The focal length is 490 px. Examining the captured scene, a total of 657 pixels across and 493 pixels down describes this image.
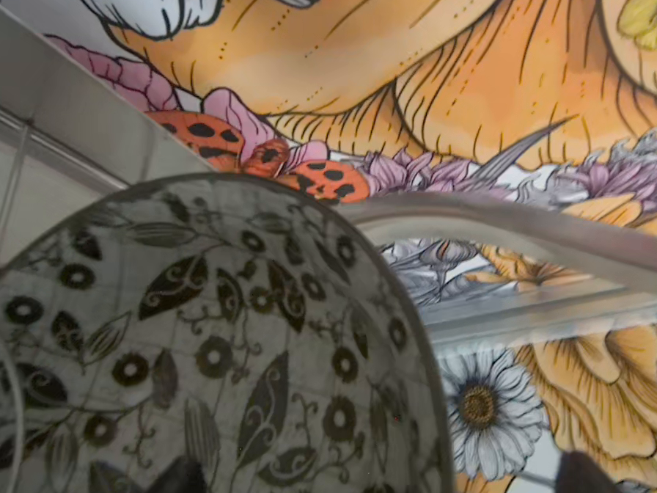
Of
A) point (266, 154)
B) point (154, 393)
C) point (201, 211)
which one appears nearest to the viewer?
point (201, 211)

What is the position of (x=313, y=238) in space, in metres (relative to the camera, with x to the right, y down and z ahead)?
(-0.003, -0.002, 0.118)

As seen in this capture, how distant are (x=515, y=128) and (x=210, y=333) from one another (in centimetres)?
18.2

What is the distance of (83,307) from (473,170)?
217 mm

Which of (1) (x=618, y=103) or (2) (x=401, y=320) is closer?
(2) (x=401, y=320)

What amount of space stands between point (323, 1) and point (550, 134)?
0.147 metres

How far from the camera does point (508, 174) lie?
28.8 centimetres

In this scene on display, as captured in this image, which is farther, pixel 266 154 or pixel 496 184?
pixel 496 184

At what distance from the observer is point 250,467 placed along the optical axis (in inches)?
5.69

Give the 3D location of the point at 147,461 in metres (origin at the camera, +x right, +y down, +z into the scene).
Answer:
(-0.048, 0.054, 0.147)

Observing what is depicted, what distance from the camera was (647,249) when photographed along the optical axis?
12.1 cm

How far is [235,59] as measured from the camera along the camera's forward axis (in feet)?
0.664

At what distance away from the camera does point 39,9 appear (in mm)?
181

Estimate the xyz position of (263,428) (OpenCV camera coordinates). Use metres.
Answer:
(-0.017, 0.048, 0.147)

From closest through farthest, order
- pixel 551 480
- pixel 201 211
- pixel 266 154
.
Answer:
1. pixel 201 211
2. pixel 266 154
3. pixel 551 480

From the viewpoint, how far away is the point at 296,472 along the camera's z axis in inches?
5.51

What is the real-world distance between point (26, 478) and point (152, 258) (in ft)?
0.184

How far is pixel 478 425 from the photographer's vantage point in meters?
0.504

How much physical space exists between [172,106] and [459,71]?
0.429 ft

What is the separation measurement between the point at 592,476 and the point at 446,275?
1.211 feet

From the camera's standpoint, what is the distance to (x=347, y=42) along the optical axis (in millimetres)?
194

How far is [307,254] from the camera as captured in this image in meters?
0.123
